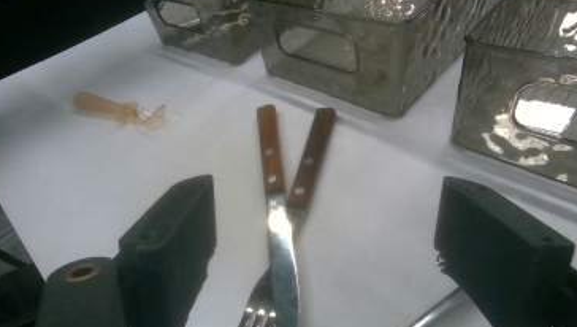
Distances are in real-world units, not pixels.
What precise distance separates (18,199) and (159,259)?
0.296m

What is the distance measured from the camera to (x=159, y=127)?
31.9 centimetres

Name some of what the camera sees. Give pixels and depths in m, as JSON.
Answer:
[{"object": "knife", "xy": [276, 221], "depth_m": 0.212}, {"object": "fork", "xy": [297, 197], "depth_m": 0.218}]

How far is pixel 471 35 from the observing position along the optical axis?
19.0 centimetres

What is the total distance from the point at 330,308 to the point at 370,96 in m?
0.163

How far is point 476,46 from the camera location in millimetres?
184

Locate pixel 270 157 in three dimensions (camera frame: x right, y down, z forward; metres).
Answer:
(-0.013, -0.004, 0.247)

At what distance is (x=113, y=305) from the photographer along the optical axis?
55 mm

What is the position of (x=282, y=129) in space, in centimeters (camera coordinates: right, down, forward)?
(-0.4, -2.8, 28.5)

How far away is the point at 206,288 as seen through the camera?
7.72 inches

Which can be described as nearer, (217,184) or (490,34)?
(490,34)

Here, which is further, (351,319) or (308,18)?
(308,18)

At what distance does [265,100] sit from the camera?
318mm

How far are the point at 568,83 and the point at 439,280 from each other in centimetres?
11.5

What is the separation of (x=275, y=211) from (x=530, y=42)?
0.876 feet

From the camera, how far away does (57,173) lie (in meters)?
0.298

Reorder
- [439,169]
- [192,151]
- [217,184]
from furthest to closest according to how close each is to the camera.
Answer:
[192,151], [217,184], [439,169]

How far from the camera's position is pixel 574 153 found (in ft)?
0.598
